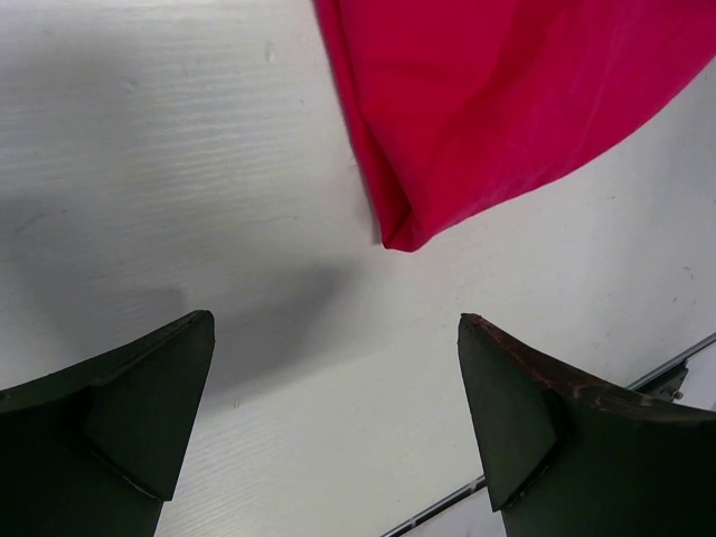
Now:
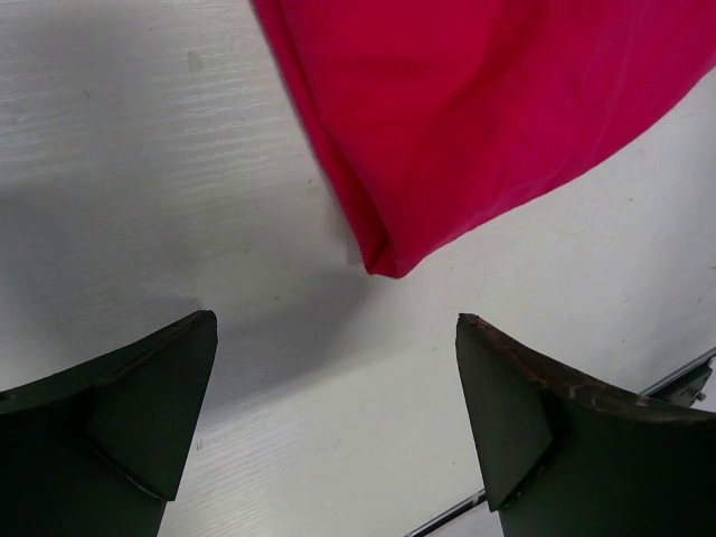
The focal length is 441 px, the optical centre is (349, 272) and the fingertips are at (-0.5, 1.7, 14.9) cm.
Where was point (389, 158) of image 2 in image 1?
[413, 147]
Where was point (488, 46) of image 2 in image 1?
[497, 58]
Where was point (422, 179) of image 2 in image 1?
[440, 166]
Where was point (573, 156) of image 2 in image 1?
[560, 156]
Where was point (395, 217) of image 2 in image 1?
[416, 198]
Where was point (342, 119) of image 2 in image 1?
[378, 112]
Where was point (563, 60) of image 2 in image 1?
[558, 71]
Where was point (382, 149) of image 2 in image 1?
[407, 140]
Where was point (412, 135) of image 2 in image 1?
[432, 129]
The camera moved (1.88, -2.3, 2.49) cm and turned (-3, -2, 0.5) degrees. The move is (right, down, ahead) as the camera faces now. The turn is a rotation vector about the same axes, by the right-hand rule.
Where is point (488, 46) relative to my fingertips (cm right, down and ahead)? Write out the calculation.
Same point in image 1: (497, 58)
Lens distortion: small
Corrected for the turn = (497, 58) rotated by (3, 2, -0.5) degrees = (517, 24)
Shift in x = 517 - 488 = 29 px
Pixels from centre = 517 - 349 = 168 px
Depth = (focal length × move right - pixels from centre × move ahead) / shift = (441 × 1.88 - 168 × 2.49) / 29 = (829.08 - 418.32) / 29 = 410.76 / 29 = 14.2 cm
Right of the camera = (x - centre x) × depth / focal length = (488 - 349) × 14.2 / 441 = 4.5 cm
Down from the camera = (y - centre y) × depth / focal length = (46 - 272) × 14.2 / 441 = -7.3 cm
Offset = (right, down, depth) - fingertips = (4.5, -7.3, 14.2) - (-0.5, 1.7, 14.9) = (5.0, -9.0, -0.7) cm
Between the fingers? no
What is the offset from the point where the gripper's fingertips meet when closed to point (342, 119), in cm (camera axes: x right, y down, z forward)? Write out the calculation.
Same point in image 1: (378, 112)
Lens distortion: small
Corrected for the turn = (378, 112) rotated by (3, 2, -0.5) degrees = (393, 85)
Shift in x = 393 - 342 = 51 px
Pixels from centre = 393 - 349 = 44 px
Depth = (focal length × move right - pixels from centre × move ahead) / shift = (441 × 1.88 - 44 × 2.49) / 51 = (829.08 - 109.56) / 51 = 719.52 / 51 = 14.1 cm
Right of the camera = (x - centre x) × depth / focal length = (342 - 349) × 14.1 / 441 = -0.2 cm
Down from the camera = (y - centre y) × depth / focal length = (119 - 272) × 14.1 / 441 = -4.9 cm
Offset = (right, down, depth) - fingertips = (-0.2, -4.9, 14.1) - (-0.5, 1.7, 14.9) = (0.3, -6.6, -0.8) cm
Between the fingers? no
